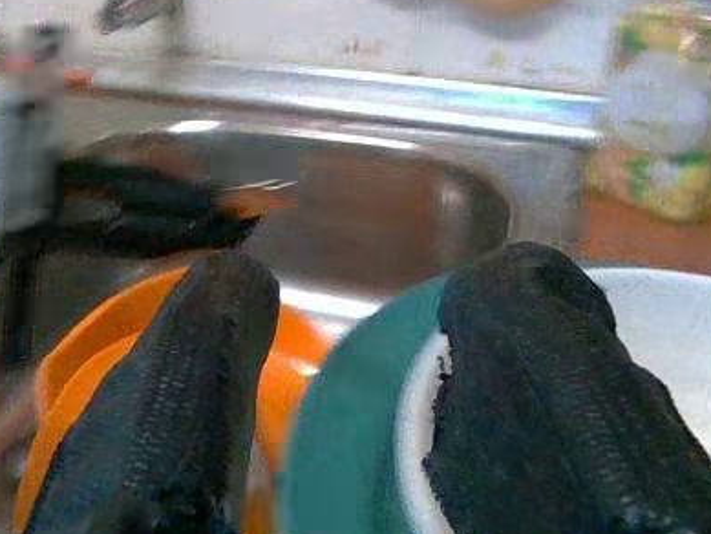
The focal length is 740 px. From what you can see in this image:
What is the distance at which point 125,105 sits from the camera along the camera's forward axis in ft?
2.024

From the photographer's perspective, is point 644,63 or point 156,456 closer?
point 156,456

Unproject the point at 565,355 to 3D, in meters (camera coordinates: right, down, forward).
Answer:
(0.020, 0.008, 0.074)

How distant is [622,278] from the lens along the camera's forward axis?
23.6cm

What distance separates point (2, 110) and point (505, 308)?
17.6 centimetres

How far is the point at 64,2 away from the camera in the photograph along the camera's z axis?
26.82 inches

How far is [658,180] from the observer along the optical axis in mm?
436

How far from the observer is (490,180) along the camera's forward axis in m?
0.475

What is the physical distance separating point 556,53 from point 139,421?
542 mm

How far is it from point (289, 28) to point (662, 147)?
0.326 metres

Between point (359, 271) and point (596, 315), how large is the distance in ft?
1.571

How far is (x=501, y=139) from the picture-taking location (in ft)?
1.753

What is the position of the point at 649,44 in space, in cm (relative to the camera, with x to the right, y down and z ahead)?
(16.4, -12.5, 41.4)

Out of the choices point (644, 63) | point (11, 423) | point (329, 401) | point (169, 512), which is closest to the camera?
point (169, 512)

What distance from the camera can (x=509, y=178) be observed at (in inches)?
18.81

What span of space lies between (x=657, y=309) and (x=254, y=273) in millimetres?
179

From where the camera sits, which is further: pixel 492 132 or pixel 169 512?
pixel 492 132

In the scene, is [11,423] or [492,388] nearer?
[492,388]

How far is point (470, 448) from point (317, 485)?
5.57 inches

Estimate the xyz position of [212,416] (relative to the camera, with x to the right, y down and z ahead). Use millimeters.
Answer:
(-13, 13, 67)

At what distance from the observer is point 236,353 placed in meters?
0.077

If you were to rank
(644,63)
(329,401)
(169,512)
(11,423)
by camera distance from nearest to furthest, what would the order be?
(169,512) → (329,401) → (644,63) → (11,423)

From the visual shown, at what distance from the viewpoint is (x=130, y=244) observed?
0.262 meters
